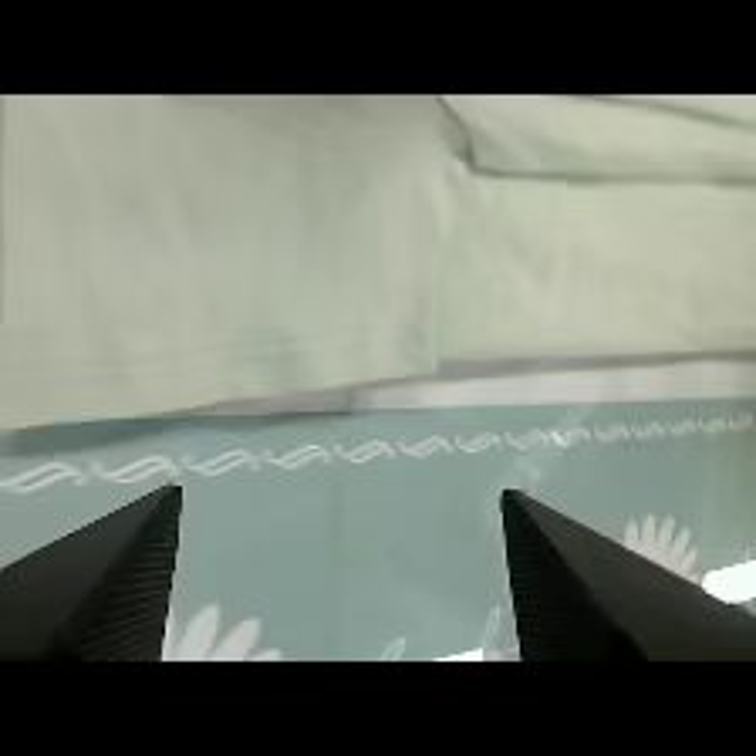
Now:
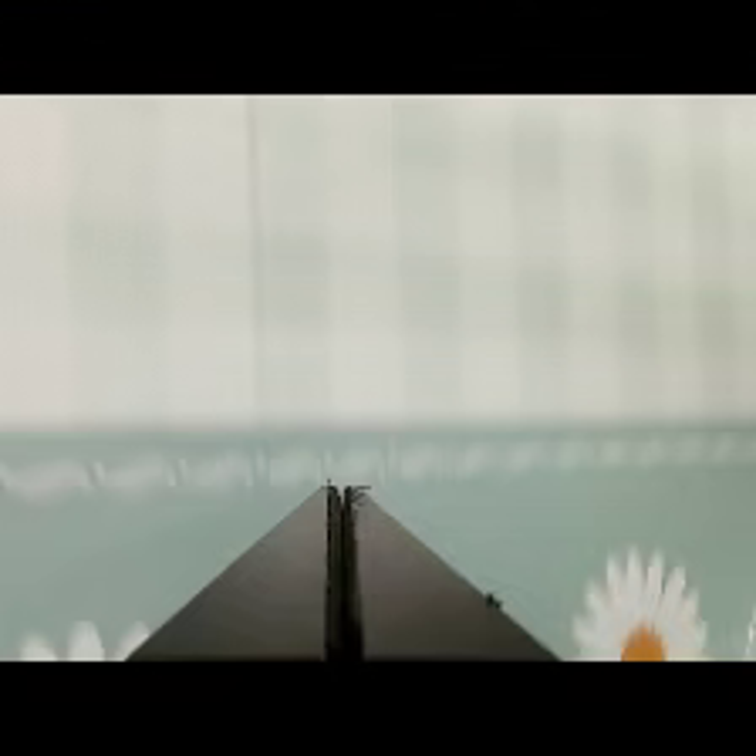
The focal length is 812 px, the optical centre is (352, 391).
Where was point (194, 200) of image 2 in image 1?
[301, 209]
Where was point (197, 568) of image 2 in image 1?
[268, 576]
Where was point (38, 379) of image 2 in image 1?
[137, 400]
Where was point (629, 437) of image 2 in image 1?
[655, 438]
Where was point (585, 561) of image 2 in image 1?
hidden
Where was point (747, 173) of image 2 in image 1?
out of view
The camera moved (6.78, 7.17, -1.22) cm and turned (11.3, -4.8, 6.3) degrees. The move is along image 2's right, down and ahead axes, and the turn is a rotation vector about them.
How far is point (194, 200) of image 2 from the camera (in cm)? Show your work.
Match in image 1: (301, 209)
Lens distortion: small
Without the rotation = (301, 209) rotated by (-11.3, 4.8, -6.3) degrees = (359, 375)
Parallax in y = 375 - 200 = 175 px
Pixels from centre = 375 - 391 = -16 px
Depth = (focal length * move down - pixels from centre * move ahead) / parallax = (812 * 7.17 - (-16) * (-1.22)) / 175 = (5822.04 - 19.52) / 175 = 5802.52 / 175 = 33.2 cm
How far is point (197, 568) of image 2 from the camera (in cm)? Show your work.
Match in image 1: (268, 576)
Lens distortion: small
Without the rotation = (268, 576) rotated by (-11.3, 4.8, -6.3) degrees = (364, 758)
Parallax in y = 758 - 568 = 190 px
Pixels from centre = 758 - 391 = 367 px
Depth = (focal length * move down - pixels from centre * move ahead) / parallax = (812 * 7.17 - 367 * (-1.22)) / 190 = (5822.04 - (-447.74)) / 190 = 6269.78 / 190 = 33.0 cm
